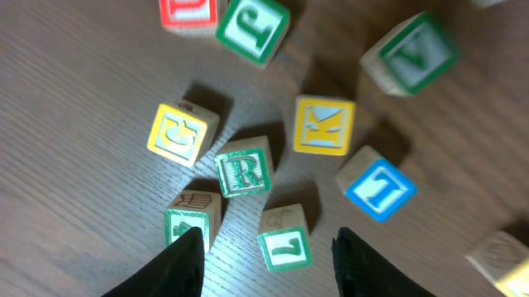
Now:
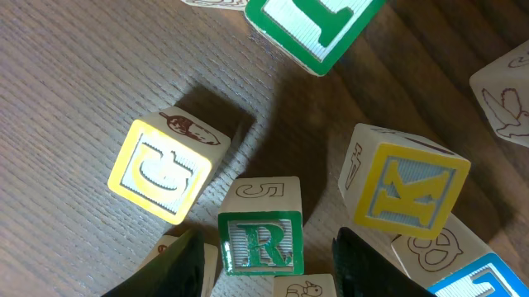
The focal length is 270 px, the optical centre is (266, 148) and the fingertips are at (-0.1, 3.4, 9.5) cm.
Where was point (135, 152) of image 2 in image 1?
[161, 124]
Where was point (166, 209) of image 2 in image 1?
[183, 158]
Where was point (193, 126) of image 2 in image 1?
[194, 108]
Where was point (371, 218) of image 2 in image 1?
[304, 145]
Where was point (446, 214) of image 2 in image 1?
[347, 136]
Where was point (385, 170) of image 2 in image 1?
[306, 114]
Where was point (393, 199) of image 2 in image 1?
[315, 131]
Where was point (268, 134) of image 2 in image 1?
[242, 110]
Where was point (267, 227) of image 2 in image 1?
[245, 161]
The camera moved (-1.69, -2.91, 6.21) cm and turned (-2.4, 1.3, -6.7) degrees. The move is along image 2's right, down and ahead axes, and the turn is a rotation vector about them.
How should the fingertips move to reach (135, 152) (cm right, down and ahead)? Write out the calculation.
Same point in image 1: (161, 124)
Lens distortion: small
Without the rotation = (161, 124) rotated by (2.4, -1.3, 6.7) degrees = (158, 100)
Disparity in y = 100 − 152 = -52 px
Pixels from centre = 100 − 148 = -48 px
Depth = (focal length × move down − pixels from centre × move ahead) / disparity = (270 × (-2.91) − (-48) × 6.21) / (-52) = (-785.7 − (-298.08)) / (-52) = -487.62 / (-52) = 9.4 cm
Right of the camera = (x − centre x) × depth / focal length = (135 − 266) × 9.4 / 270 = -4.6 cm
Down from the camera = (y − centre y) × depth / focal length = (152 − 148) × 9.4 / 270 = 0.1 cm
From the fingertips = (right, down, depth) − fingertips = (-4.6, 0.1, 9.4) − (-0.1, 3.4, 9.5) = (-4.5, -3.3, -0.1) cm
Between the fingers? no
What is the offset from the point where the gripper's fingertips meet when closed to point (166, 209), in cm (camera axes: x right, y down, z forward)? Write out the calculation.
Same point in image 1: (183, 158)
Lens distortion: small
Without the rotation = (183, 158) rotated by (2.4, -1.3, 6.7) degrees = (176, 137)
Disparity in y = 137 − 209 = -72 px
Pixels from centre = 137 − 148 = -11 px
Depth = (focal length × move down − pixels from centre × move ahead) / disparity = (270 × (-2.91) − (-11) × 6.21) / (-72) = (-785.7 − (-68.31)) / (-72) = -717.39 / (-72) = 10.0 cm
Right of the camera = (x − centre x) × depth / focal length = (166 − 266) × 10.0 / 270 = -3.7 cm
Down from the camera = (y − centre y) × depth / focal length = (209 − 148) × 10.0 / 270 = 2.3 cm
From the fingertips = (right, down, depth) − fingertips = (-3.7, 2.3, 10.0) − (-0.1, 3.4, 9.5) = (-3.6, -1.1, 0.5) cm
Between the fingers? maybe
